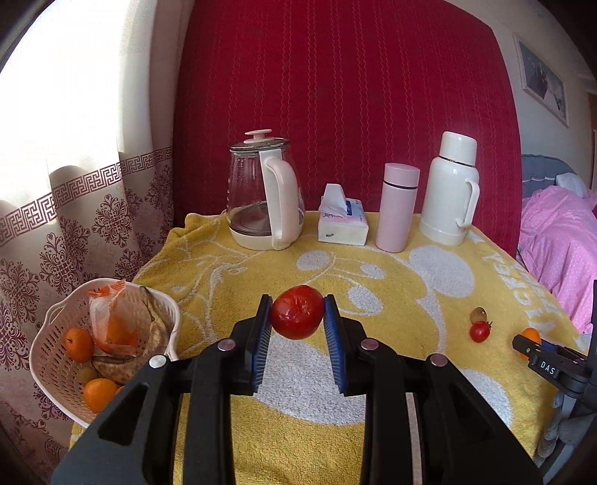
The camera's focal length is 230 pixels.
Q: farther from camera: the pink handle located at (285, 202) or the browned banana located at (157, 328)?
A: the pink handle
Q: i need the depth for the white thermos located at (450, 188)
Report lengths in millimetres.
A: The white thermos located at (450, 188) sits about 386 mm away.
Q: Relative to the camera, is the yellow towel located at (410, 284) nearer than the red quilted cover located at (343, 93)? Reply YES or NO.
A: YES.
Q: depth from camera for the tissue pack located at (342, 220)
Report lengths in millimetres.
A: I'd say 414 mm.
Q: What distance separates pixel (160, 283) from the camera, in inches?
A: It's 12.1 in away.
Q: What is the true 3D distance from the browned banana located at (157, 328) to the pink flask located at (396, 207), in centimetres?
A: I get 39.3 cm.
